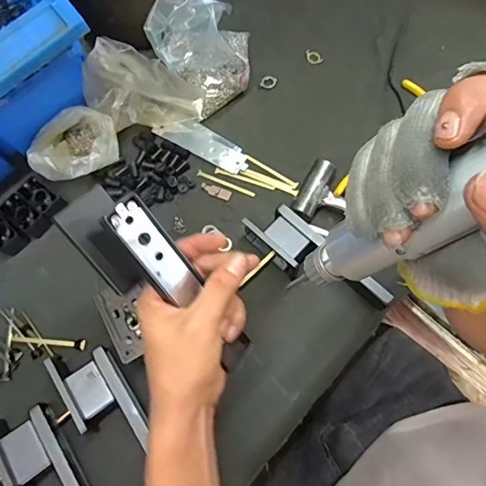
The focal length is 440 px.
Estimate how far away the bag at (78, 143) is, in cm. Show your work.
Endpoints: (26, 151), (119, 150)
Physical span ≈ 11.9 cm
Span in pixels = √((119 − 26)² + (151 − 150)²) = 93 px
Depth = focal length × physical span ÷ span in pixels = 440 × 11.9 ÷ 93 = 56.3 cm
